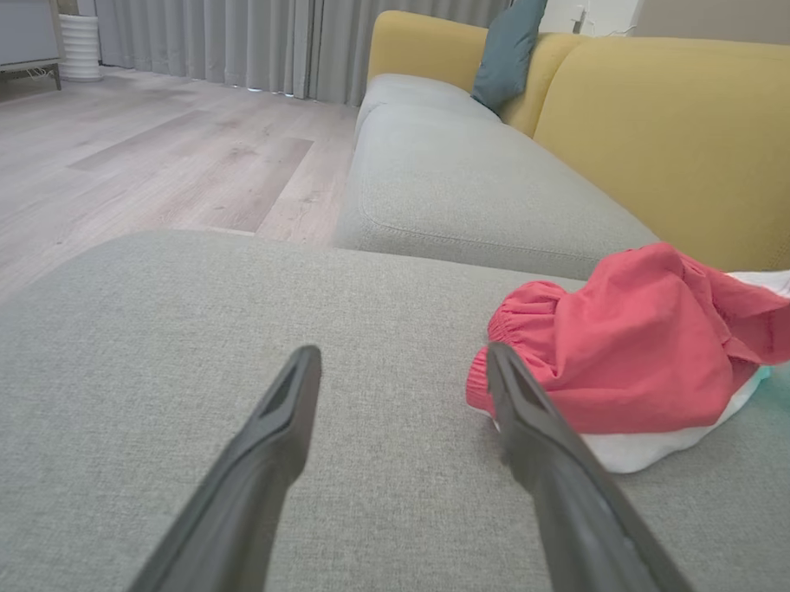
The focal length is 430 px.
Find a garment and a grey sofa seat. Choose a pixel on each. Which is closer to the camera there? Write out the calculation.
Garment: pixel (645, 348), depth ≈ 25.1 cm
Grey sofa seat: pixel (29, 459), depth ≈ 19.0 cm
Compare the depths: 19.0 < 25.1
Closer to the camera: grey sofa seat
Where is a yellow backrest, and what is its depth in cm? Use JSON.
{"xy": [772, 149], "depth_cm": 59.1}
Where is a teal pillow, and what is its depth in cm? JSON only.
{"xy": [514, 28], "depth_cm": 162.2}
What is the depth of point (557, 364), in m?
0.214
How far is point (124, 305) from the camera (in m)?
0.296
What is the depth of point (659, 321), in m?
0.259
